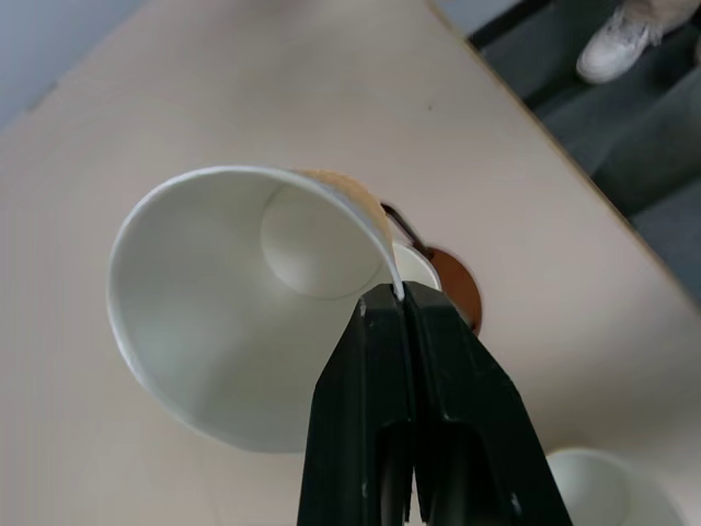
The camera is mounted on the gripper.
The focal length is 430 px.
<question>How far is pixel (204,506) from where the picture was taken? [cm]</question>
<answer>37.0</answer>
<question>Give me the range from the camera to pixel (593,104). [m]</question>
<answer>0.931</answer>
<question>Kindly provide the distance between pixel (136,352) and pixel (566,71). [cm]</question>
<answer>114.0</answer>
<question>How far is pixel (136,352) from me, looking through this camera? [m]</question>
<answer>0.097</answer>
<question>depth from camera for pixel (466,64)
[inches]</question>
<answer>14.6</answer>
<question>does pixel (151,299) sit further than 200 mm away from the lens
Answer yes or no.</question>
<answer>No.</answer>
